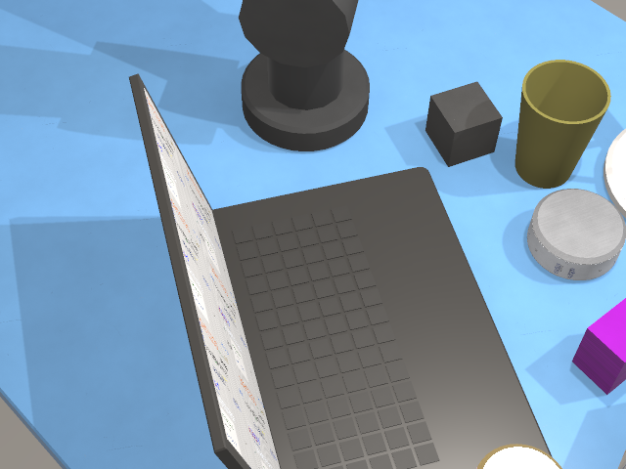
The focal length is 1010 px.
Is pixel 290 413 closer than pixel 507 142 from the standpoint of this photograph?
Yes

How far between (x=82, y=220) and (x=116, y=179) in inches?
2.22

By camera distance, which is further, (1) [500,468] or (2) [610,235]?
(2) [610,235]

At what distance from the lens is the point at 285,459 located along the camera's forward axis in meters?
0.804

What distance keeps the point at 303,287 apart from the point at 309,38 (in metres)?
0.220

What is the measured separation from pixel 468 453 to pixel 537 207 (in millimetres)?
246

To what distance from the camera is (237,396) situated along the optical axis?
709mm

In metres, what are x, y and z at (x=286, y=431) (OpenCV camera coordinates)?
(-0.022, 0.160, 0.818)

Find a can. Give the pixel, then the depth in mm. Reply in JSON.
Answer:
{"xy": [576, 234], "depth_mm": 906}

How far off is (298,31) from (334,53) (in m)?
0.037

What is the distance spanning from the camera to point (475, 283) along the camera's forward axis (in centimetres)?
90.2

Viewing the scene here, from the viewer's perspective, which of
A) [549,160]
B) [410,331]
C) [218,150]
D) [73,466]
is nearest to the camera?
[73,466]

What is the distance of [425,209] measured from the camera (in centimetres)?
94.9

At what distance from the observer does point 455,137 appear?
0.959 m

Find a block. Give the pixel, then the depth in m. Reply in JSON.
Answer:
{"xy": [463, 123], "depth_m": 0.960}

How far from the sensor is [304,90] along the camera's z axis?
967mm

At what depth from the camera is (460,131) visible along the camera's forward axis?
95.5 centimetres

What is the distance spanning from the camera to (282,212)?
3.103ft

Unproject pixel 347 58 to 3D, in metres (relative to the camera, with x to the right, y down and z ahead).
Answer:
(0.036, -0.181, 1.032)
